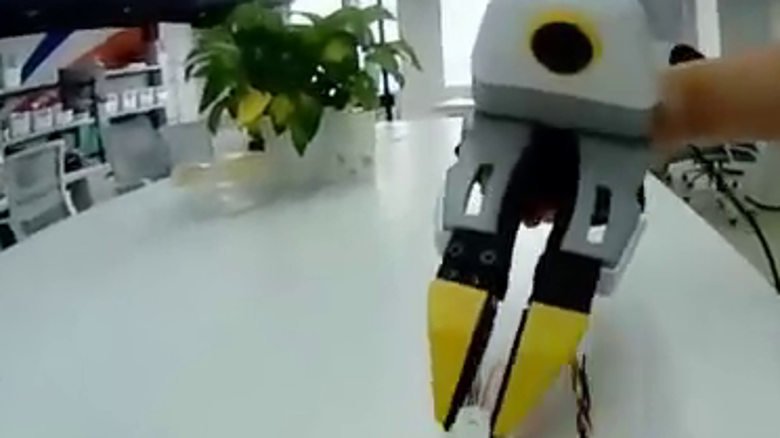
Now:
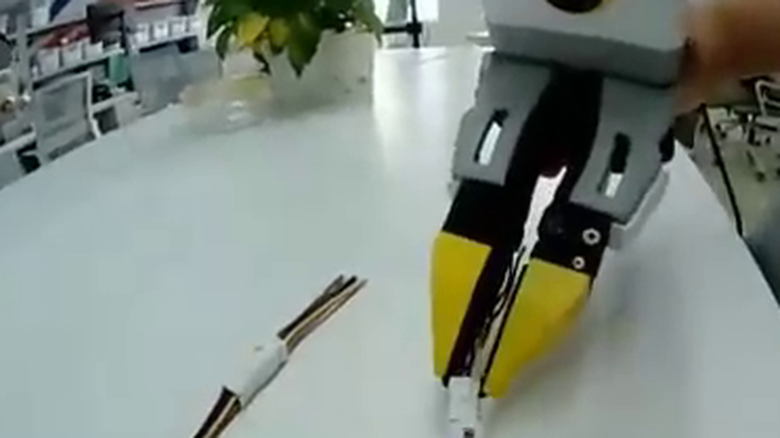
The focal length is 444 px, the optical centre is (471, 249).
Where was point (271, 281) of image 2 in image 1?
[360, 397]
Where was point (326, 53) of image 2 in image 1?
[327, 132]
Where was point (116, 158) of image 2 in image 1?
[109, 234]
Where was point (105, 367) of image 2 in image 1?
out of view
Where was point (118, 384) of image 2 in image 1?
out of view
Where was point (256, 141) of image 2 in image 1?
[266, 226]
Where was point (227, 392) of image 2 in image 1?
out of view
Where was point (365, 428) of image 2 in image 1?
out of view
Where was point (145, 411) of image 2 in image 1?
out of view
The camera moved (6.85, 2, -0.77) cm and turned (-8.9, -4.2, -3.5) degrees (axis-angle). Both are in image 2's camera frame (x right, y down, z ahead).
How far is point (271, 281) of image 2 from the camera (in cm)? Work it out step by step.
Match in image 1: (360, 397)
Lens distortion: too large to triangulate
Depth by eye ≈ 23.1 cm
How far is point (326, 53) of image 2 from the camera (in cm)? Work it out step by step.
Match in image 1: (327, 132)
Lens distortion: too large to triangulate
Depth by eye ≈ 62.3 cm
